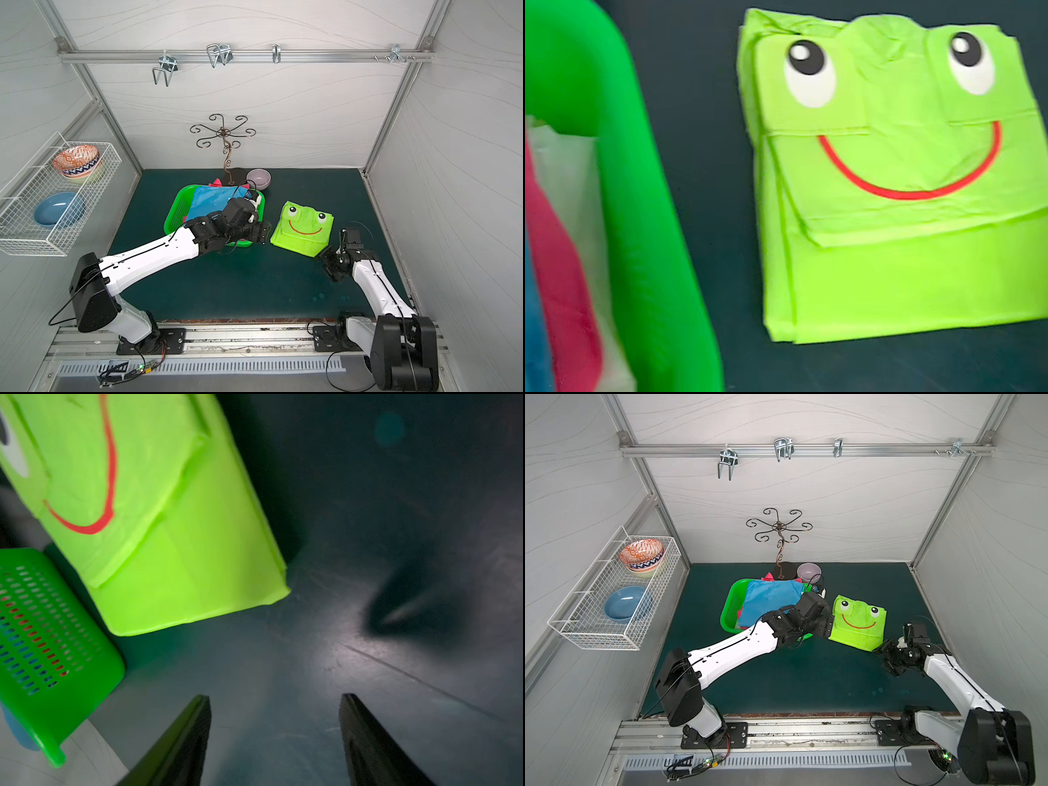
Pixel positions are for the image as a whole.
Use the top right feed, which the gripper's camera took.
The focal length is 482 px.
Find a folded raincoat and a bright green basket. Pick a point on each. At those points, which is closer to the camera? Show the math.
Folded raincoat: at (910, 185), depth ≈ 32.4 cm
Bright green basket: at (657, 258), depth ≈ 20.6 cm
Comparison: 20.6 < 32.4
Closer to the camera: bright green basket
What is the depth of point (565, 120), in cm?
28.0
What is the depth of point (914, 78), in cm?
35.0
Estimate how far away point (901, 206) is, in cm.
31.9
